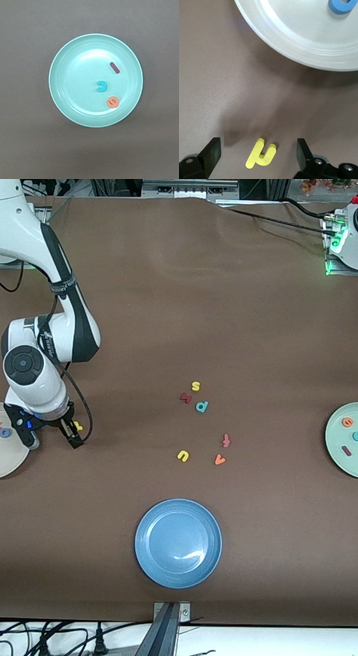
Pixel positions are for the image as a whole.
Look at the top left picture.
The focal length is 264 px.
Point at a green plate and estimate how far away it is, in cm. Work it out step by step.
Position in the image: (72, 89)
Edges: (74, 38), (117, 123)
Apparent size = sqrt((117 - 74)^2 + (123 - 38)^2) = 95 px
True size ≈ 20.0 cm
Depth = focal length * true size / apparent size = 264 * 20.0 / 95 = 55.6 cm
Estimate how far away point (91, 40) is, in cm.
55.1
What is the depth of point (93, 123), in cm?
56.7
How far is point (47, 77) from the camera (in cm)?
57.4
